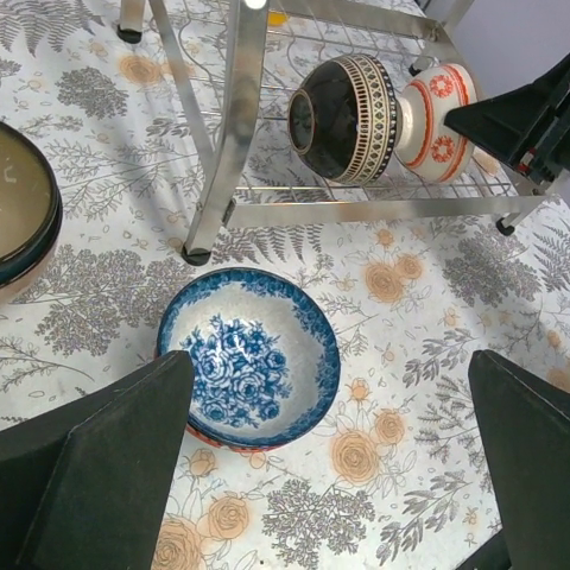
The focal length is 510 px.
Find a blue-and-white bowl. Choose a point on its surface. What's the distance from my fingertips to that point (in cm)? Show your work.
Where the fingertips would meet: at (334, 355), depth ≈ 14.9 cm
Blue-and-white bowl: at (246, 323), depth ≈ 37.0 cm
Ahead = object depth - fingertip depth = 37.0 - 14.9 = 22.1 cm
Right of the fingertips ≈ -6.7 cm
Down from the fingertips ≈ 0.5 cm
Total distance = sqrt(ahead^2 + right^2 + down^2) = sqrt(22.1^2 + (-6.7)^2 + 0.5^2) = 23.1 cm
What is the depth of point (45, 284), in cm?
35.7
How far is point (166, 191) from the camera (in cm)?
43.8
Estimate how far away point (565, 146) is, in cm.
39.2
